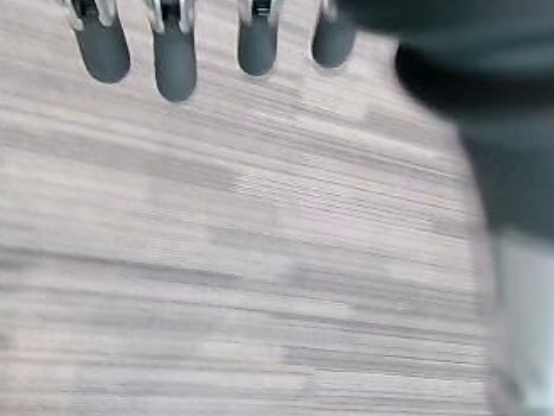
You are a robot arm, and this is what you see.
farther target (the spot at pixel 218,112, the spot at pixel 362,266):
The spot at pixel 362,266.
real distance the spot at pixel 362,266 to the spot at pixel 279,104:
24.3 cm.
distance from the spot at pixel 257,268 to the spot at pixel 379,234:
19.1 cm.
est. distance the spot at pixel 218,112 to the spot at pixel 309,305:
26.6 cm.
the spot at pixel 12,344 vs the spot at pixel 279,104 closest:
The spot at pixel 12,344.
camera range to the spot at pixel 379,234:
71.3 cm.
